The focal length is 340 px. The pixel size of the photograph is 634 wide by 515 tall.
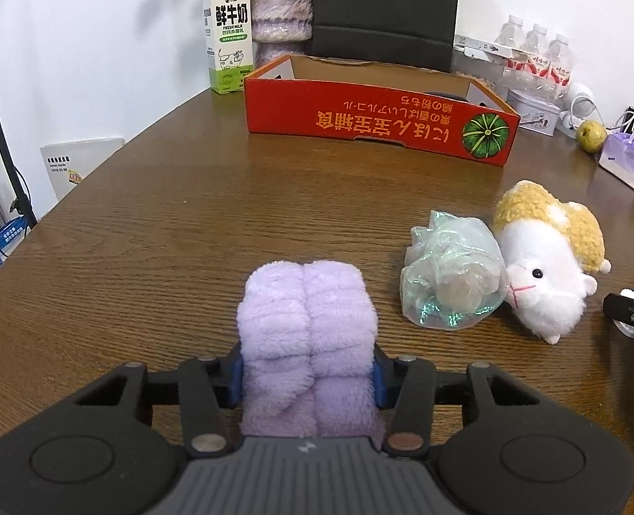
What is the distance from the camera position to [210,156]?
0.343 metres

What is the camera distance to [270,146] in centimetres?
36.2

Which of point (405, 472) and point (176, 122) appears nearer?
point (405, 472)

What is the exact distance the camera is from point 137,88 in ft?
2.348

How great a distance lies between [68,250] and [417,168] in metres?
0.343

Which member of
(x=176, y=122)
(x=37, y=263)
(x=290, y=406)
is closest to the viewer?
(x=290, y=406)

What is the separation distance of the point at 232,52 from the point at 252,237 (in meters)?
0.460

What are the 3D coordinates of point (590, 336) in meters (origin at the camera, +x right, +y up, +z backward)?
(0.195, -0.055, -0.176)

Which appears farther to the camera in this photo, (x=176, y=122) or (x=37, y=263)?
(x=176, y=122)

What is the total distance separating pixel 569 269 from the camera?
154mm

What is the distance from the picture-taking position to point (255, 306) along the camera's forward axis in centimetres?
13.5

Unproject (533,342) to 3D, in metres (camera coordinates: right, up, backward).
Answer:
(0.136, -0.053, -0.174)

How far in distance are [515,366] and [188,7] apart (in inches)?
33.97

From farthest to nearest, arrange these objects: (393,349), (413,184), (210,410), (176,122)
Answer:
(176,122)
(413,184)
(393,349)
(210,410)

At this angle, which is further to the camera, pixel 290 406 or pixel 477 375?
pixel 290 406

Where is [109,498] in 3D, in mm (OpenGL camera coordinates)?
(-34, -39, -36)

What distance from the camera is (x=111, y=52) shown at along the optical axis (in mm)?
646

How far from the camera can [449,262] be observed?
0.158 m

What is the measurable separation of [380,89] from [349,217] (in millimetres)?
171

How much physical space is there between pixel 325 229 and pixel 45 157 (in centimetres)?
121.0

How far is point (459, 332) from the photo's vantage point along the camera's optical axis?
182mm

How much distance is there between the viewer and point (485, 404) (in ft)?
0.232

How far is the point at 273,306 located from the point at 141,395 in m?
0.067
